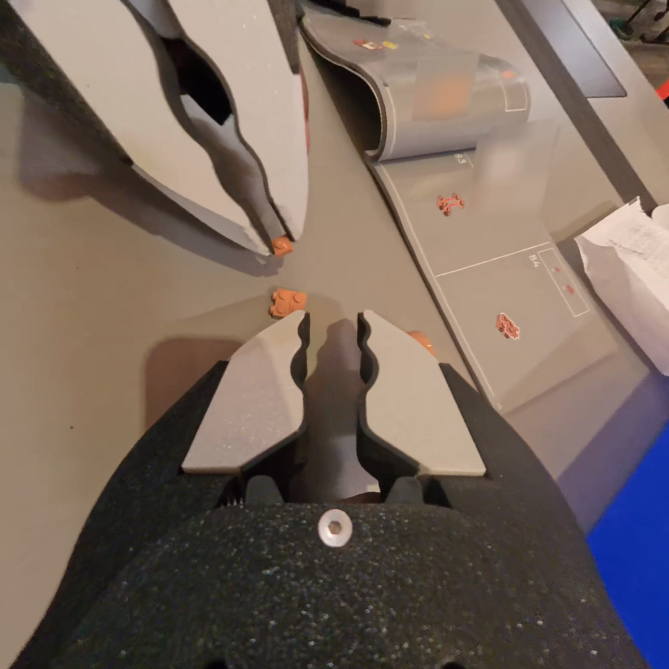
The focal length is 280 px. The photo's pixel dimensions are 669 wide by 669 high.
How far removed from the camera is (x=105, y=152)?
0.512 ft

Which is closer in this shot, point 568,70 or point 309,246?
point 309,246

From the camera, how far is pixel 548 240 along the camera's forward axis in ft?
0.72

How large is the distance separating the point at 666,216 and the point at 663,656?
34.8cm

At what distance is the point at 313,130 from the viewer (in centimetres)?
19.8

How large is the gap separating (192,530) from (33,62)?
131 mm

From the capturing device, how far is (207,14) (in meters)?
0.08

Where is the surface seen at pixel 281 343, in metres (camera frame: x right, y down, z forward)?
(-0.019, 0.003, 0.103)

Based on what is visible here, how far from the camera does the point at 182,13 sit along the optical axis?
8.0 cm

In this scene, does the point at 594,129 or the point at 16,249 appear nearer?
the point at 16,249

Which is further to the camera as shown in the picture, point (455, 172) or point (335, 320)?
point (455, 172)

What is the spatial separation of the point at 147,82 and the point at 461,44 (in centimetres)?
33.3

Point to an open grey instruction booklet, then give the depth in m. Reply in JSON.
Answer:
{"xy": [514, 289], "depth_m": 0.198}

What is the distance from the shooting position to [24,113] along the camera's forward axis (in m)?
0.15

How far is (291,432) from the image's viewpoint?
70mm

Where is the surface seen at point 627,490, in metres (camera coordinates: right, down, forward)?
(0.178, 0.095, 0.170)

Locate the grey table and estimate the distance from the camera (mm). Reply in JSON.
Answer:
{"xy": [108, 325], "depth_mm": 133}

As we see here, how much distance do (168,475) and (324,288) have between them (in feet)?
0.40

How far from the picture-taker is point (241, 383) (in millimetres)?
85

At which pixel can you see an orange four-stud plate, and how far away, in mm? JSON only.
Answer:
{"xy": [288, 302], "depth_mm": 153}
